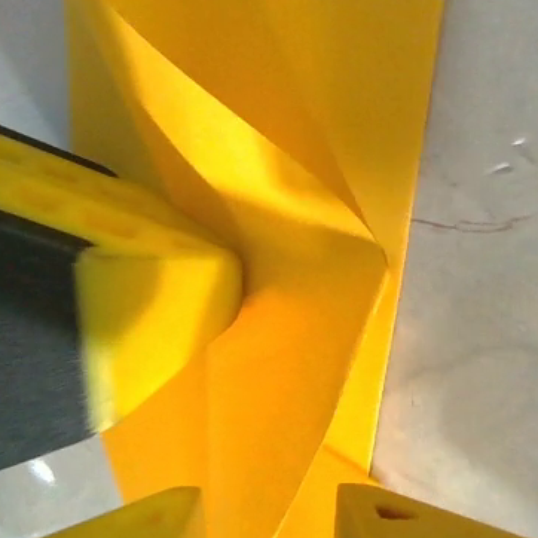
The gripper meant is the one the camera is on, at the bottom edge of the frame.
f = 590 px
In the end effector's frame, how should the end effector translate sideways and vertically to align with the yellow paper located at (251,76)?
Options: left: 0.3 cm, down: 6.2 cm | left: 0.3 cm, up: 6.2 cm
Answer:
left: 0.3 cm, up: 6.2 cm
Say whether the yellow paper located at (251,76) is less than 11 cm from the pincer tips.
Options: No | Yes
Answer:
Yes
